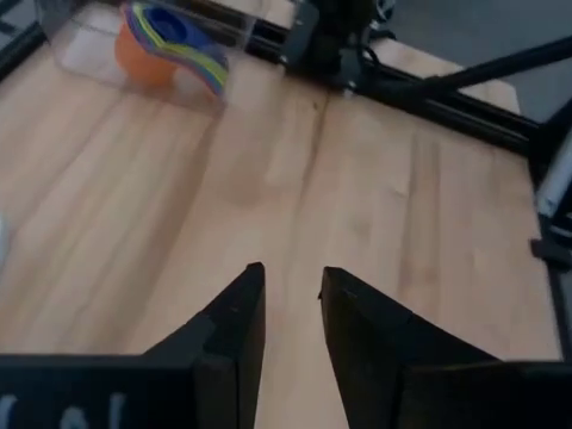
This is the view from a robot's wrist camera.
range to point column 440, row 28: 2597 mm
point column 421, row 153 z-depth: 580 mm
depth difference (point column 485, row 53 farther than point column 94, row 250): 2195 mm
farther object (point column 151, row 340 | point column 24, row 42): point column 24, row 42
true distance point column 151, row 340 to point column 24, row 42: 425 mm
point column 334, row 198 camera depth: 489 mm
